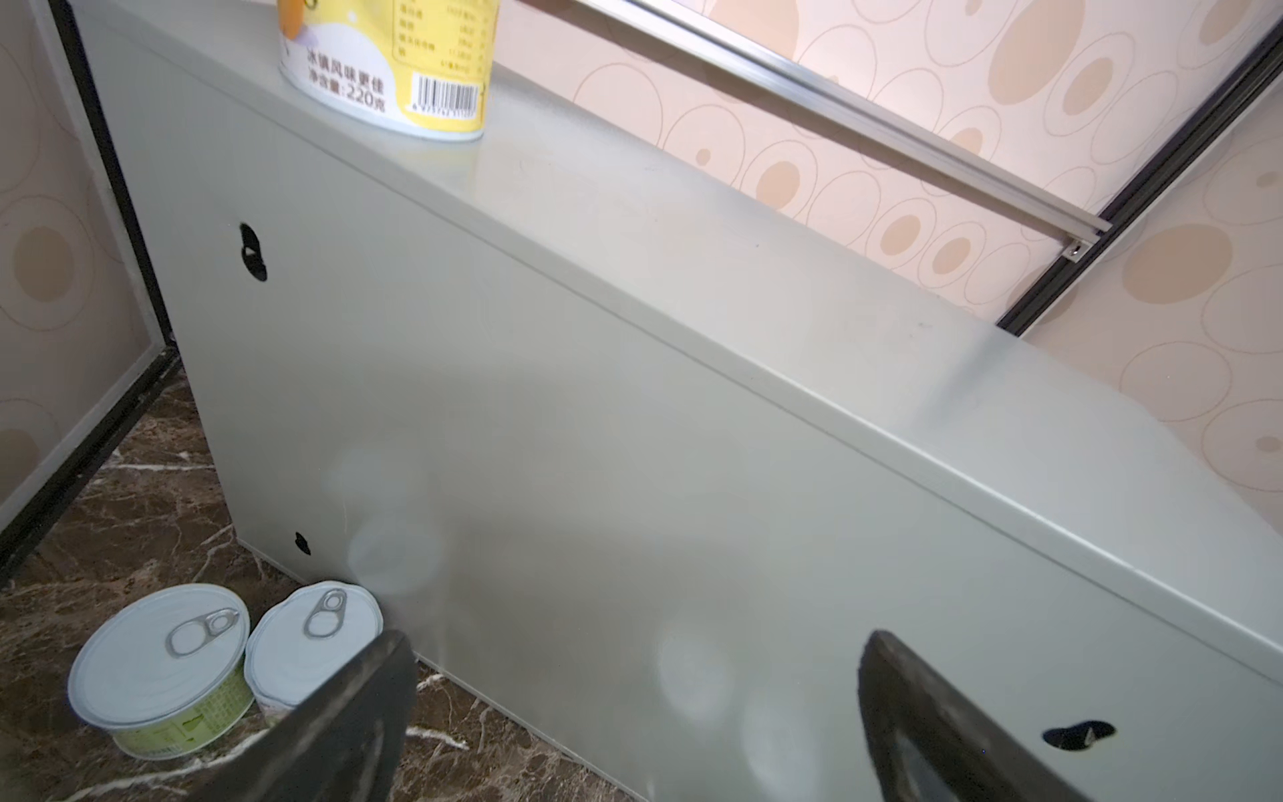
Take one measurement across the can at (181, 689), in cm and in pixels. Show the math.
Physical size ≈ 9.3 cm
Edges: (126, 607), (214, 739)
Apparent size = sqrt((214 - 126)^2 + (739 - 607)^2) = 159 px
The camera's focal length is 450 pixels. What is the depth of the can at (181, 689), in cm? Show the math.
Distance from the camera = focal length * physical size / apparent size = 450 * 9.3 / 159 = 26.3 cm
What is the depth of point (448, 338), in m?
0.180
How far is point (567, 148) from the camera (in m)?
0.232
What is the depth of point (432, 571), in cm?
27.9
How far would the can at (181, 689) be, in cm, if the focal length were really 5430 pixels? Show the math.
Distance from the camera = focal length * physical size / apparent size = 5430 * 9.3 / 159 = 317.6 cm
